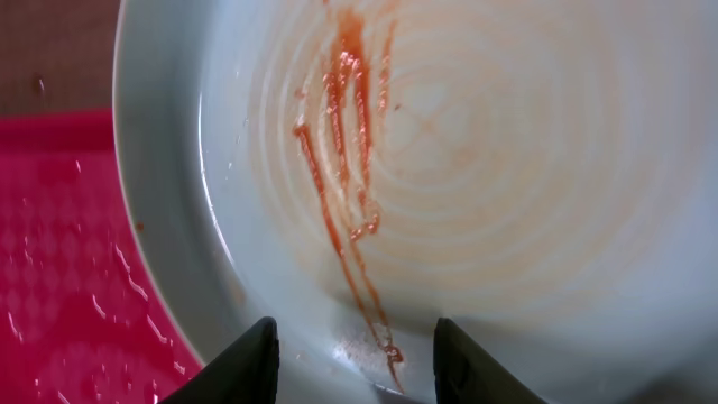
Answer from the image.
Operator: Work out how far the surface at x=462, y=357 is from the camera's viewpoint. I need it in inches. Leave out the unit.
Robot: 2.8
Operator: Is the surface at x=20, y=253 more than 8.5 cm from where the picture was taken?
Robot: Yes.
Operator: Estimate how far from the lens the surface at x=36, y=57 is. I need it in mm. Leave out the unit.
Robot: 187
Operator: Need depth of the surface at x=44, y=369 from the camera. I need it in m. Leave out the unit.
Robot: 0.185
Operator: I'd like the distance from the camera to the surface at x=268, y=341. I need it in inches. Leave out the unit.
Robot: 3.3
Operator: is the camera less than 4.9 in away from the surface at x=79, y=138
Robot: No.
